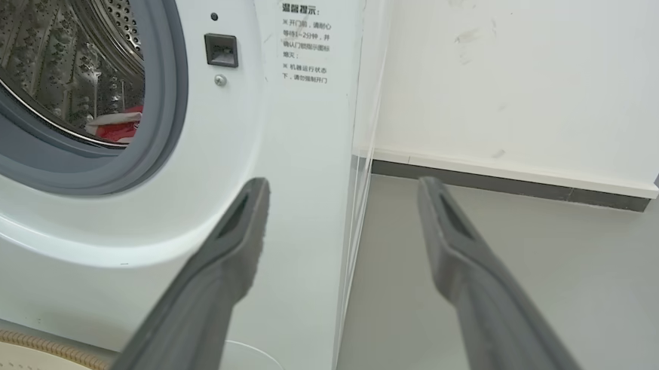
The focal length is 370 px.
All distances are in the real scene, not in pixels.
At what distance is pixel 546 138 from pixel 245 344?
771 millimetres

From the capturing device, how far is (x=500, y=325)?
0.068m

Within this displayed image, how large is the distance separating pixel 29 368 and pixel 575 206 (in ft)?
3.560

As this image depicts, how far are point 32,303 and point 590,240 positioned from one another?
3.393ft

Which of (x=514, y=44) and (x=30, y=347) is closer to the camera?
(x=30, y=347)

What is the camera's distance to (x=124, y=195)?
370 millimetres

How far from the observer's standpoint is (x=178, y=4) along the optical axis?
245 mm

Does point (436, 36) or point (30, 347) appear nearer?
point (30, 347)

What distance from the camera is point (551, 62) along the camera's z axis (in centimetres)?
74.0

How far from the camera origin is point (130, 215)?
15.17 inches

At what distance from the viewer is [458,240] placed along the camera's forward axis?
0.085 meters

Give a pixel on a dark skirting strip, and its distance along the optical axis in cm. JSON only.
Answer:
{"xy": [513, 183], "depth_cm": 91.6}

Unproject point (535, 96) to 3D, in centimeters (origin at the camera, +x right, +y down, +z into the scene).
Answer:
(44.9, -19.5, 78.6)

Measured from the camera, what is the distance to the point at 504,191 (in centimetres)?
93.6

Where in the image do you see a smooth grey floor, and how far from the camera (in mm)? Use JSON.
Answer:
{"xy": [611, 292], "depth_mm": 695}

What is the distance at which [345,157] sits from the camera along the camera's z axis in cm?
26.6

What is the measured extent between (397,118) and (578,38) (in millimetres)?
403

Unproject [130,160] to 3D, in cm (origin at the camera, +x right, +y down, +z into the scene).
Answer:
(-17.8, -2.2, 33.3)

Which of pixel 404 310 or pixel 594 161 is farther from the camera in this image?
pixel 594 161

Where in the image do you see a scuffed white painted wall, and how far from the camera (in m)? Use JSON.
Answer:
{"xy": [535, 36], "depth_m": 0.720}
